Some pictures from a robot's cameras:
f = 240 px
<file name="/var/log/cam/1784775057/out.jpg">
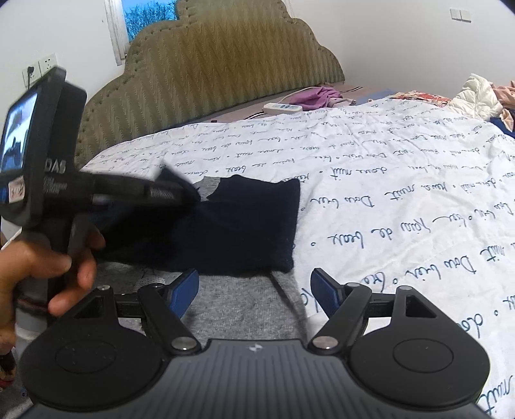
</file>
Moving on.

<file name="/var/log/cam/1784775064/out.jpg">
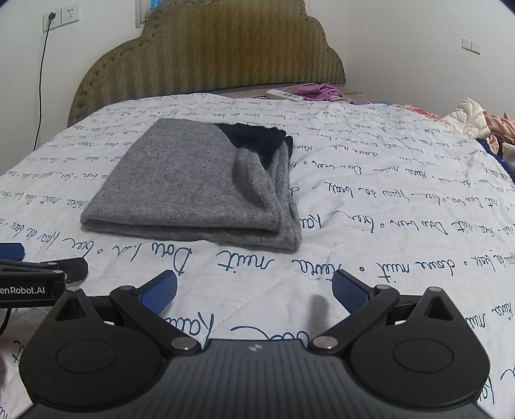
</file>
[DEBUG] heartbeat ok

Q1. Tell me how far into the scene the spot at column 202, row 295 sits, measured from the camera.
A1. 16.5 centimetres

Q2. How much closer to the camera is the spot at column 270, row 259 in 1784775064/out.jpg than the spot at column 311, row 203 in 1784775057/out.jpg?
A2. 9.3 centimetres

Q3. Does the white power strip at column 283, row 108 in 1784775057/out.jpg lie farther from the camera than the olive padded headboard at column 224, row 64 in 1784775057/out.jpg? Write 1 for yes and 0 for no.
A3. 0

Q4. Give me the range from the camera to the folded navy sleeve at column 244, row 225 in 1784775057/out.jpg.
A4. 26.7 centimetres

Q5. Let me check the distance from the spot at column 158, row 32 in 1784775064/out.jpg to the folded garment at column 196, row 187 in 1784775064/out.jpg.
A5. 106.8 centimetres

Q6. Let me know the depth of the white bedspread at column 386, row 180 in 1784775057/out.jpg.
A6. 30.6 centimetres

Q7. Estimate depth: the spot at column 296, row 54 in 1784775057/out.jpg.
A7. 140.7 centimetres

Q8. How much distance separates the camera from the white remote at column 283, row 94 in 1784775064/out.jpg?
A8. 96.9 centimetres

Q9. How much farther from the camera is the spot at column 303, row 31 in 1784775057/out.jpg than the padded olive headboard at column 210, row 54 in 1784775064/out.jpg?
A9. 33.8 centimetres

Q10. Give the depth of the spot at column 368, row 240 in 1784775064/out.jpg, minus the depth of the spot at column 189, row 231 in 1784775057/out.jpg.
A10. -4.7 centimetres

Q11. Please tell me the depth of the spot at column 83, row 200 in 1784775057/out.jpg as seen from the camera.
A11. 11.6 centimetres

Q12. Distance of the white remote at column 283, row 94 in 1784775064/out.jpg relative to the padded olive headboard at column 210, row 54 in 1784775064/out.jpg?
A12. 47.0 centimetres

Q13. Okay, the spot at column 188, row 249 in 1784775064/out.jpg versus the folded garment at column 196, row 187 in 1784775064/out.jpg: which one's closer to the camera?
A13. The spot at column 188, row 249 in 1784775064/out.jpg

